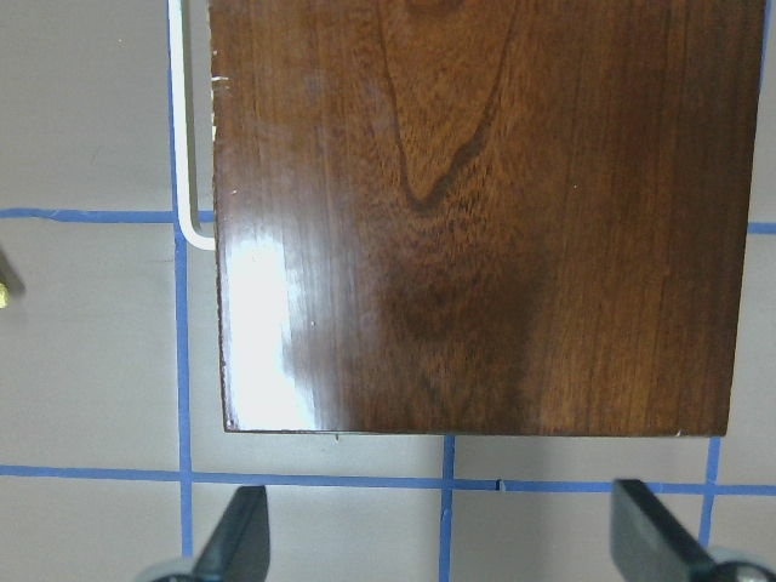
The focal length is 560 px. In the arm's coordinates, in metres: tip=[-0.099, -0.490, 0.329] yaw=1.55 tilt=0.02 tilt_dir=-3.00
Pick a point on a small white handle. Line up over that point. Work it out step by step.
Small white handle: pixel (176, 18)
Where the gripper would land: (418, 381)
Gap right in the picture: about -0.131 m
Gap up in the picture: about 0.198 m
Picture right, in the arm's axes = (cos(yaw), sin(yaw)) = (cos(1.55), sin(1.55)) = (0.021, 1.000)
Picture up, in the arm's axes = (-sin(yaw), cos(yaw)) = (-1.000, 0.021)
Move = gap right * picture right + gap up * picture up = -0.131 * (0.021, 1.000) + 0.198 * (-1.000, 0.021) = (-0.201, -0.127) m
Goal = tip + move = (-0.099, -0.490) + (-0.201, -0.127) = (-0.300, -0.617) m
Distance to move = sqrt((-0.201)^2 + (-0.127)^2) = 0.238 m
Already lined up (within 0.02 m)? 0.238 >= 0.02, so no
